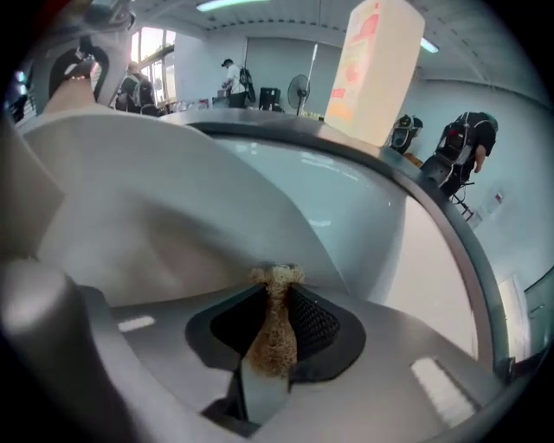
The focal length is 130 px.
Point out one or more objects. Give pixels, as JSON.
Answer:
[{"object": "brown sponge", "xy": [273, 333]}]

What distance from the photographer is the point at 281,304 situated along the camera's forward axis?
0.10 metres

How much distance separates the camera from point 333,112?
15.4 cm

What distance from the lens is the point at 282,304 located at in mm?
100

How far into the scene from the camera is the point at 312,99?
8.067 feet

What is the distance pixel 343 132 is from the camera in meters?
0.14

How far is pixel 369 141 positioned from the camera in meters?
0.14
